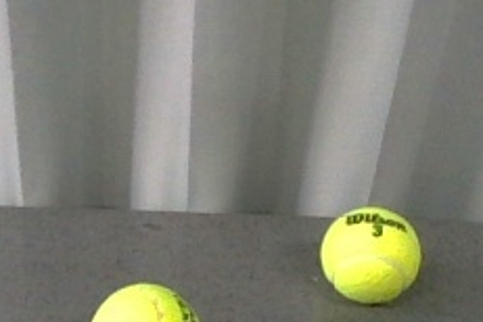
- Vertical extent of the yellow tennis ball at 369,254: 0.06 metres
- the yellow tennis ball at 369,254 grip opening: 0.07 metres
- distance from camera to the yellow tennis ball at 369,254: 0.57 metres
